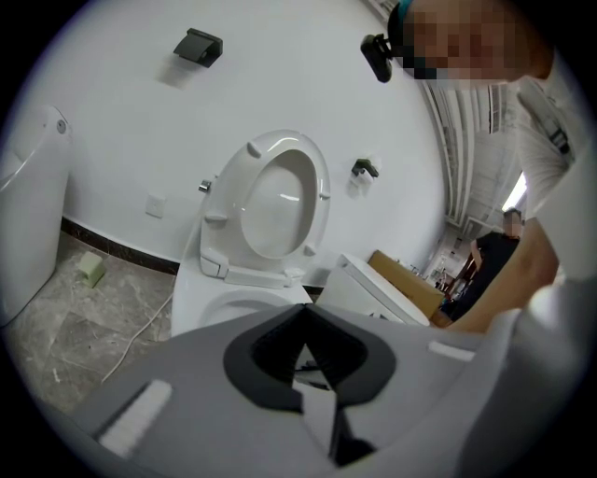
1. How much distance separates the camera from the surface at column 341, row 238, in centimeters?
109.6 cm
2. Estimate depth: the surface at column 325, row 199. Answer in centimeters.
45.5 cm
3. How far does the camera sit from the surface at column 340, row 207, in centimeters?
95.9 cm
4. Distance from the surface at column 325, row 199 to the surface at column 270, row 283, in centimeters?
31.6 cm
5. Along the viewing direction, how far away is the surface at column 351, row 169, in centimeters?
85.4 cm
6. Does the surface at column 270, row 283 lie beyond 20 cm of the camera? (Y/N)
Y
